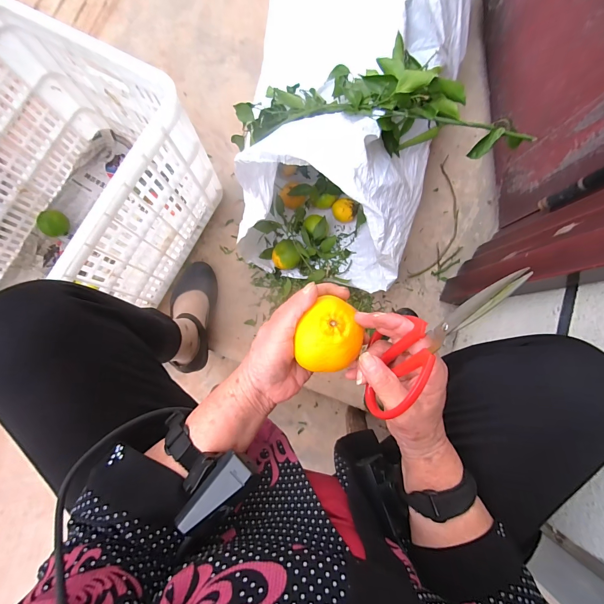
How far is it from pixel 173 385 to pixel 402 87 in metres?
0.517

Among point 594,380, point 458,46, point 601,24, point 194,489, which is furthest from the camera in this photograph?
point 458,46

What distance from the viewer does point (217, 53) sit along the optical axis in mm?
792

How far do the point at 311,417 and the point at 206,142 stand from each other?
0.741 m

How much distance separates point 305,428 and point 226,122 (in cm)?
80.3

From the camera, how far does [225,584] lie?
0.199m

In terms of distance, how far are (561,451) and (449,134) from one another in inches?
28.89

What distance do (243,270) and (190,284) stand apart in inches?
4.90

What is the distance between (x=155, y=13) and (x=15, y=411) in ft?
3.345

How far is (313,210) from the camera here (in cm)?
72.5

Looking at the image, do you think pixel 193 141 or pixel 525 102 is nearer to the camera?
pixel 193 141

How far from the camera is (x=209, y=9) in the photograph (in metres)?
0.807

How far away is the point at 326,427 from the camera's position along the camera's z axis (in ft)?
2.588

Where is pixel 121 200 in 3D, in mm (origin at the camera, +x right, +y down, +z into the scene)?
(-264, -149, 453)

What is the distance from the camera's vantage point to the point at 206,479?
0.259 m

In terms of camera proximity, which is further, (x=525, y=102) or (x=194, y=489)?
(x=525, y=102)

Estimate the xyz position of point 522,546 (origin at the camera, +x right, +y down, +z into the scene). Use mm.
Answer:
(215, 238, 301)

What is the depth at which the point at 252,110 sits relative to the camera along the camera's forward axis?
571 mm

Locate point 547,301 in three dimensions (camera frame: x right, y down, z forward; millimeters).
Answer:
(385, 0, 484)

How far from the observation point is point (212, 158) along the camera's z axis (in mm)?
758

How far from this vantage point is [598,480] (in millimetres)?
339

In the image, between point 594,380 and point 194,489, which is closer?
point 194,489

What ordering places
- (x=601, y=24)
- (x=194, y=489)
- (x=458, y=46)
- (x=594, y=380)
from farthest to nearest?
(x=458, y=46), (x=601, y=24), (x=594, y=380), (x=194, y=489)
